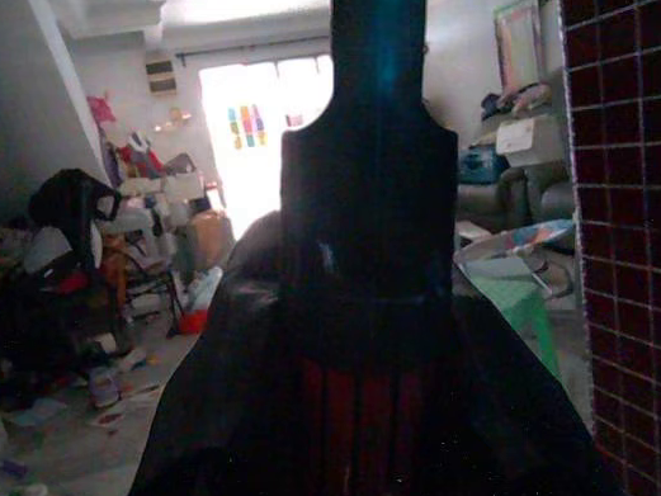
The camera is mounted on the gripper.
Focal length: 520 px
In this image, the depth of the point at x=246, y=267 is roughly 2.9 inches.
The point at x=451, y=462 and the point at x=348, y=454 are 0.5 inches apart.
The point at x=390, y=294 has a depth from the camera of 2.5 inches.
